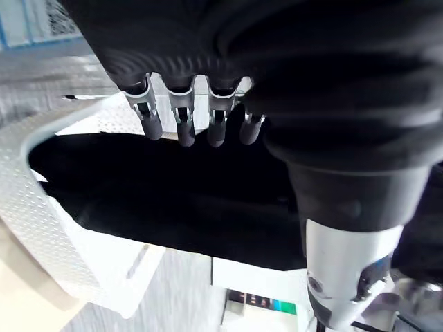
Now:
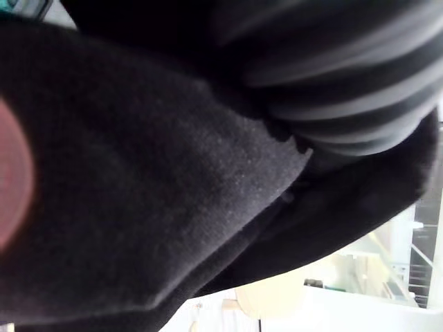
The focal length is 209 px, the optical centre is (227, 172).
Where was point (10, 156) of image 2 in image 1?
out of view
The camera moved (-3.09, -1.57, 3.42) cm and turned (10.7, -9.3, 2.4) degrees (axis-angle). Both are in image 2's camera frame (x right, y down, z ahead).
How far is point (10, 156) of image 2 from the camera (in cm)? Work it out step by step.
Match in image 1: out of view, so can't triangulate
Depth by eye ≈ 5.0 cm
